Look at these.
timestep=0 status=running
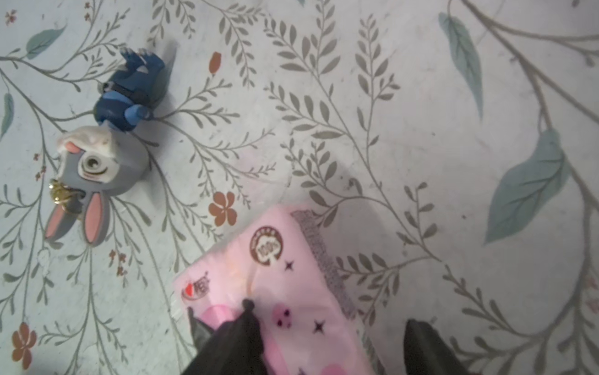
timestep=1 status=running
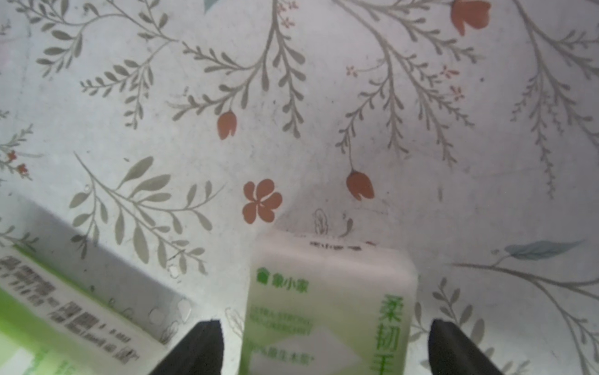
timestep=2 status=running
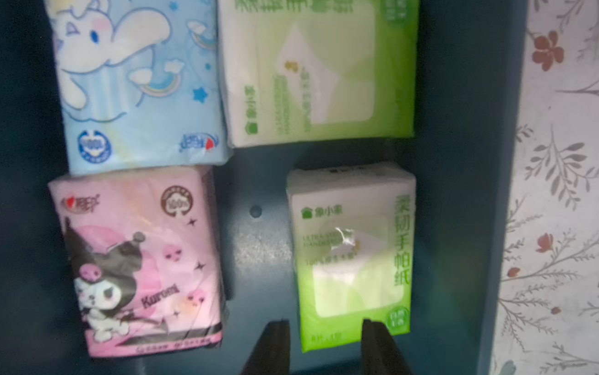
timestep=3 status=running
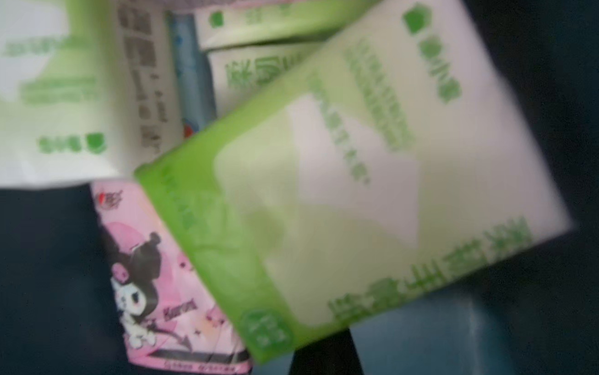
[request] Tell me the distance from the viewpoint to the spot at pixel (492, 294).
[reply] 10.5 centimeters.
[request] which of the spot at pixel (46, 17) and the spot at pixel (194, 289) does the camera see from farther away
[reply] The spot at pixel (194, 289) is further away.
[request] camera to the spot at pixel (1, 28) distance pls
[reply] Maybe 6.7 centimeters.
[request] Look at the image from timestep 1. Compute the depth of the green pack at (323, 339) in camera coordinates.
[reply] I'd estimate 9.5 centimeters.
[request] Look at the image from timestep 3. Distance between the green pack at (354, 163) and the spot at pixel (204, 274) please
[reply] I get 3.8 centimeters.
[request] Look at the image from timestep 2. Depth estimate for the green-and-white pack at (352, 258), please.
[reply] The camera is 11.6 centimeters from the green-and-white pack at (352, 258).
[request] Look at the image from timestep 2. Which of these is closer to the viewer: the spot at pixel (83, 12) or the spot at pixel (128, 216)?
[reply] Closer: the spot at pixel (83, 12)
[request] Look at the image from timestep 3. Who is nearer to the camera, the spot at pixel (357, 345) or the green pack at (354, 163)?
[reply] That would be the green pack at (354, 163).
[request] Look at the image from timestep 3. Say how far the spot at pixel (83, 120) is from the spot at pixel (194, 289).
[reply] Roughly 5.8 centimeters.
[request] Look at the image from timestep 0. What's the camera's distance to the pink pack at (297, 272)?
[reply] The depth is 9.1 centimeters.
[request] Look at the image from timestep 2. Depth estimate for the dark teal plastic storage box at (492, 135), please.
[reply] The depth is 8.7 centimeters.
